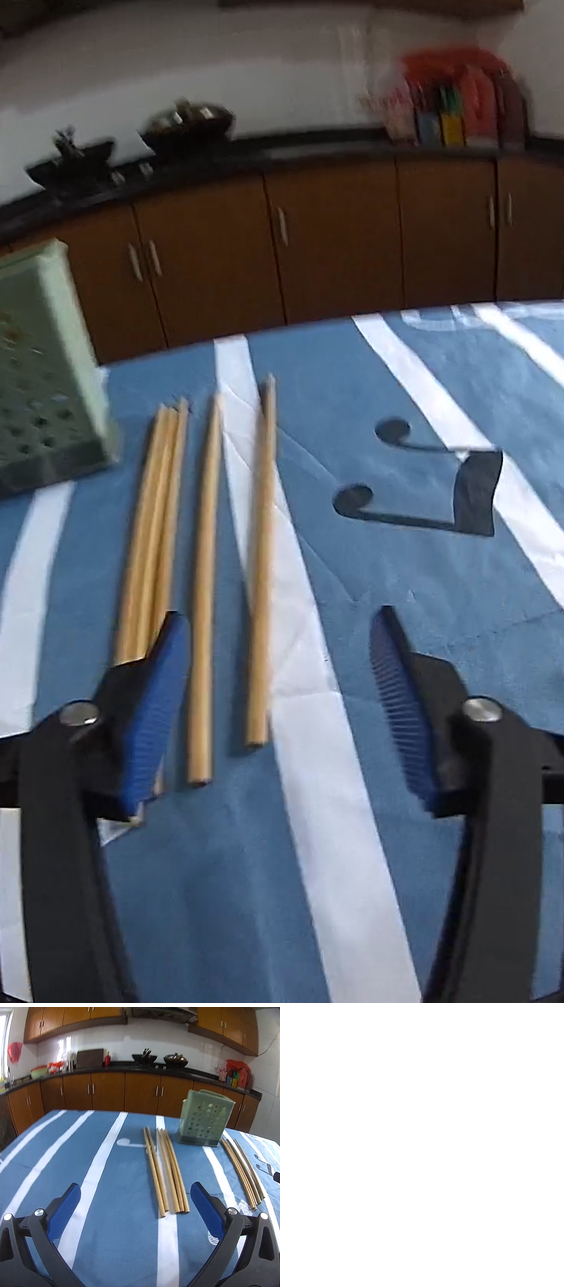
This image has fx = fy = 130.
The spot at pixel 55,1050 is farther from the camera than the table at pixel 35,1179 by 4 ft.
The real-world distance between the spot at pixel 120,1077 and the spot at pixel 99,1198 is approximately 4 ft.
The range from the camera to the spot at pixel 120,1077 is 4 ft.
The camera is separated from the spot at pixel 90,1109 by 5 ft.
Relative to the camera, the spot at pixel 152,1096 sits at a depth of 5 ft.
